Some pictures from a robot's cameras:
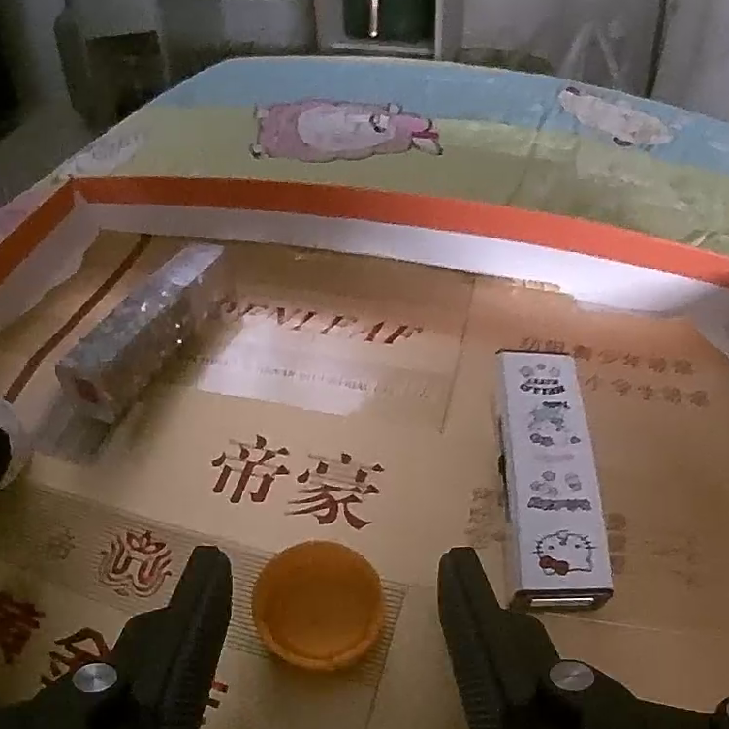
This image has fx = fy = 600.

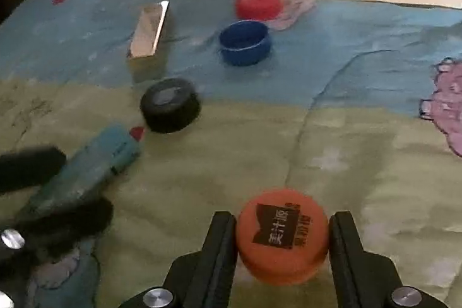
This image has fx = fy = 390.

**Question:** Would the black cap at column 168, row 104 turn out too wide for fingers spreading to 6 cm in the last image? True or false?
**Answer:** False

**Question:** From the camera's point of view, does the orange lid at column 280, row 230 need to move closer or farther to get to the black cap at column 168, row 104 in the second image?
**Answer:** Farther

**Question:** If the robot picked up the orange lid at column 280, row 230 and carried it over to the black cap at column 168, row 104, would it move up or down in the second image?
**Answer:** Up

